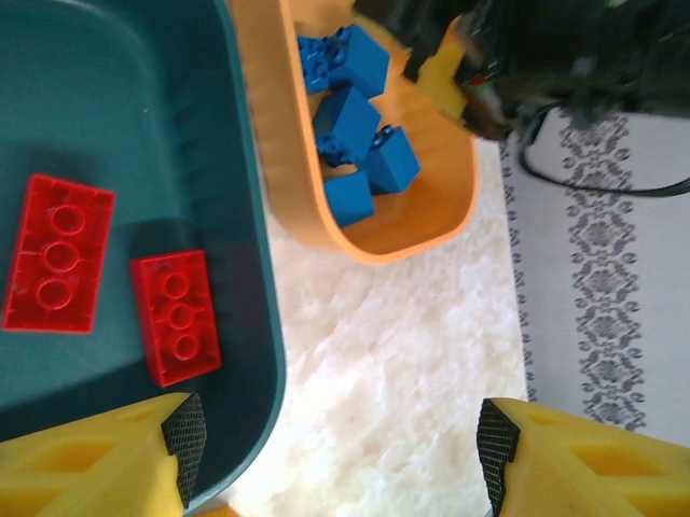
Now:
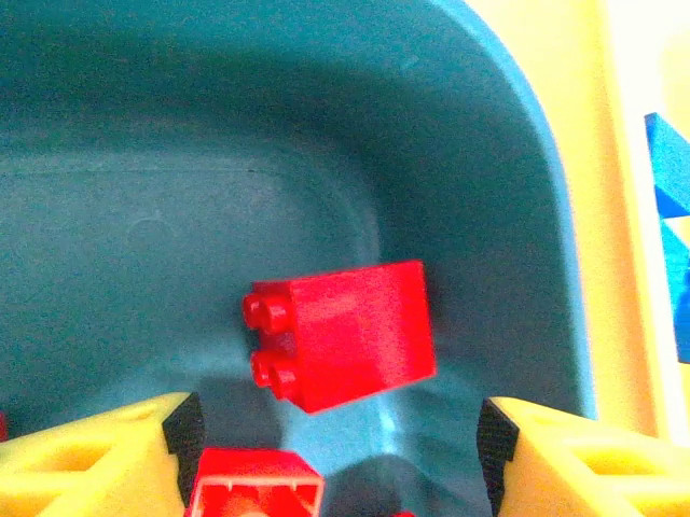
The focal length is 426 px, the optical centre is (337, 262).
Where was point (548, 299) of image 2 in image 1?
[227, 89]
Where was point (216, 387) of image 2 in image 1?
[45, 153]
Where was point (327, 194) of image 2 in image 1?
[119, 46]
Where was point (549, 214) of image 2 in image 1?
[223, 42]
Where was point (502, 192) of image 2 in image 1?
[206, 34]
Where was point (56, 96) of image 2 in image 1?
out of view
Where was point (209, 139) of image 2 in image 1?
out of view
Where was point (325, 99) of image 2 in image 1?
out of view
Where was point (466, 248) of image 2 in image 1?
[196, 72]
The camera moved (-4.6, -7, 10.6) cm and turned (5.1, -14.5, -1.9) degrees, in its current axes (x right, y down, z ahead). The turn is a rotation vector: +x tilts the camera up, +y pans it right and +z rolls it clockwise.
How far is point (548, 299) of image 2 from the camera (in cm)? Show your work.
Match in image 1: (227, 89)
Lens distortion: small
Corrected for the turn = (227, 89) rotated by (-5.1, 14.5, 1.9) degrees = (344, 135)
Shift in x = 344 - 548 = -204 px
Pixels from centre = 344 - 337 = 7 px
Depth = (focal length · move right - pixels from centre · move ahead) / shift = (426 · (-4.6) - 7 · 10.6) / (-204) = (-1959.6 - 74.2) / (-204) = -2033.8 / (-204) = 10.0 cm
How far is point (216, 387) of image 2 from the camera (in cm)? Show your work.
Match in image 1: (45, 153)
Lens distortion: small
Corrected for the turn = (45, 153) rotated by (-5.1, 14.5, 1.9) degrees = (189, 197)
Shift in y = 197 - 387 = -190 px
Pixels from centre = 197 - 262 = -65 px
Depth = (focal length · move down - pixels from centre · move ahead) / shift = (426 · (-7) - (-65) · 10.6) / (-190) = (-2982 - (-689)) / (-190) = -2293 / (-190) = 12.1 cm
